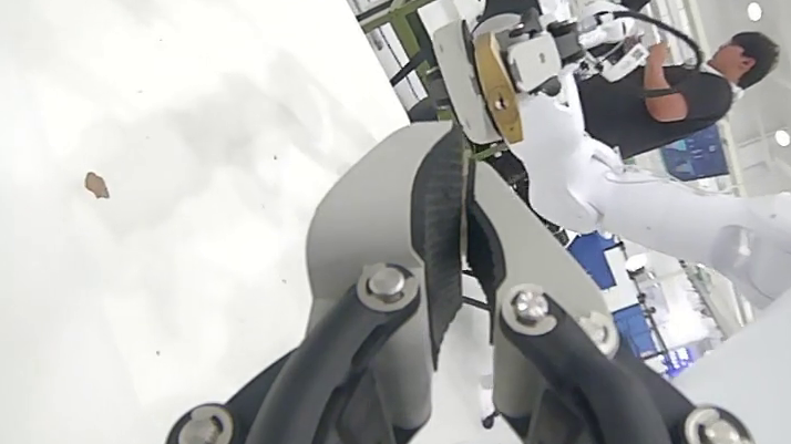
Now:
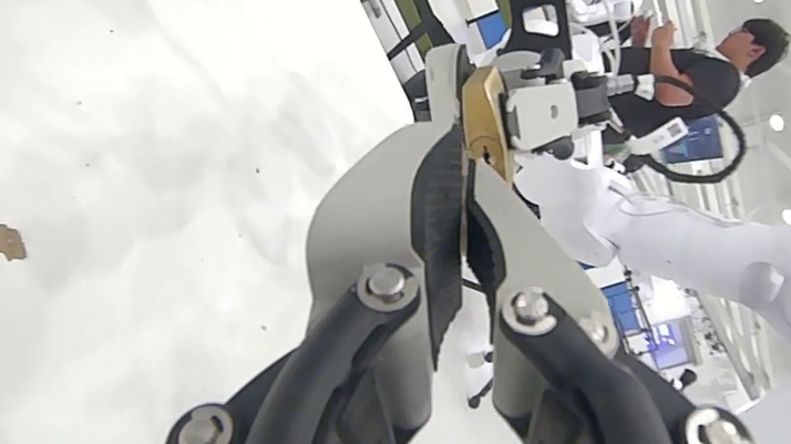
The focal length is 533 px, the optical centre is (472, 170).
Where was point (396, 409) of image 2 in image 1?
on the gripper
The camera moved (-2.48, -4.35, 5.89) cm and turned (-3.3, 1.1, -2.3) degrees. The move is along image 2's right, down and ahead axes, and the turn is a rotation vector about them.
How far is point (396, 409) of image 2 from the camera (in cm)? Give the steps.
In image 1: it moves with the camera, so can't triangulate
Estimated depth ≈ 9.2 cm
